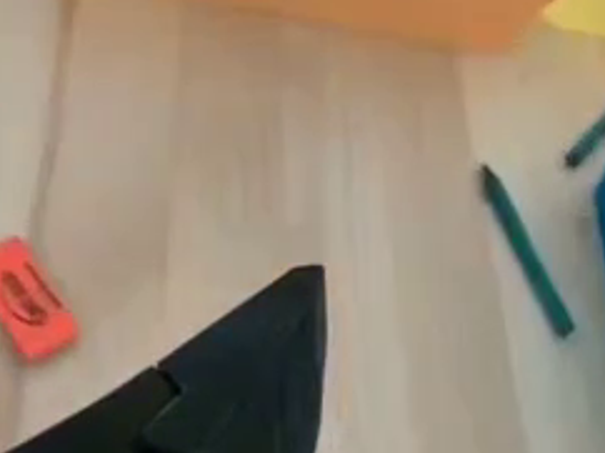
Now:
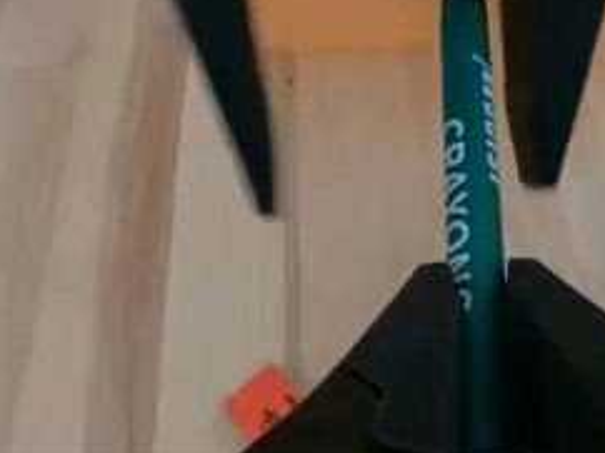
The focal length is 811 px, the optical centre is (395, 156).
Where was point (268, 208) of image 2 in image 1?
moved
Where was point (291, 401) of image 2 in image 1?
[28, 271]
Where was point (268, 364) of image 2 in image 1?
[13, 236]
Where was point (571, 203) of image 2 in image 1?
[290, 159]
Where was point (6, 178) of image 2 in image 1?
out of view
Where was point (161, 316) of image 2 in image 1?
out of view
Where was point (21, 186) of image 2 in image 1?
out of view
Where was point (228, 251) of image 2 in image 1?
out of view
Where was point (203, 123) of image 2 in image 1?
out of view
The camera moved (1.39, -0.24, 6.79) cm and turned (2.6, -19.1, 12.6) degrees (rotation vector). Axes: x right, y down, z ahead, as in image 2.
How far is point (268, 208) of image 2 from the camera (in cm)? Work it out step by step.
In image 1: it moved, so can't triangulate
Depth ≈ 13.5 cm
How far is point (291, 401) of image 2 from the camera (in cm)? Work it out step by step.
In image 1: (28, 271)
Lens distortion: small
Corrected for the turn = (28, 271) rotated by (-2.6, 19.1, -12.6) degrees = (351, 342)
Disparity in x = 351 − 291 = 60 px
Pixels from centre = 351 − 395 = -44 px
Depth = (focal length × move right − pixels from centre × move ahead) / disparity = (811 × 1.39 − (-44) × 6.79) / 60 = (1127.29 − (-298.76)) / 60 = 1426.05 / 60 = 23.8 cm
